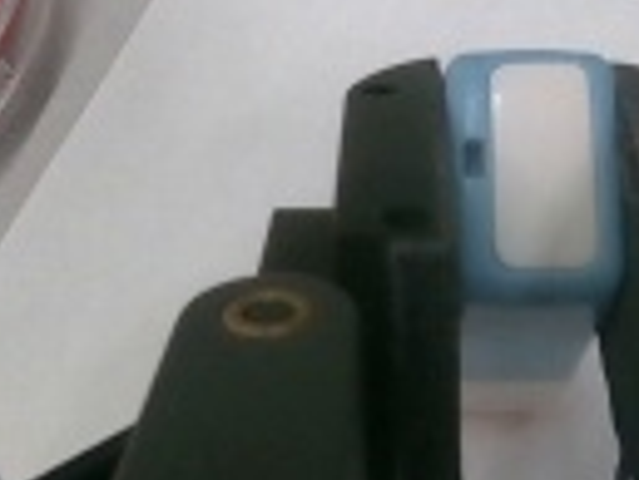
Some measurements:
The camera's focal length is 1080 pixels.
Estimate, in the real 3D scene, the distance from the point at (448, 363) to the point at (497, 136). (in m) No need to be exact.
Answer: 0.03 metres
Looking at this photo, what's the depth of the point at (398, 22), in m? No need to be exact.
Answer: 0.15 metres
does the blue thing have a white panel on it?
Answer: yes, it does
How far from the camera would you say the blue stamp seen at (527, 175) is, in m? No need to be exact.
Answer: 0.10 metres
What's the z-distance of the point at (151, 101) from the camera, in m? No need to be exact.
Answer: 0.15 metres
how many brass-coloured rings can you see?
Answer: there is one brass-coloured ring.
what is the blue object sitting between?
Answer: it's between the two dark gripper jaws.
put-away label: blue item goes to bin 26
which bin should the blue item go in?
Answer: bin 26
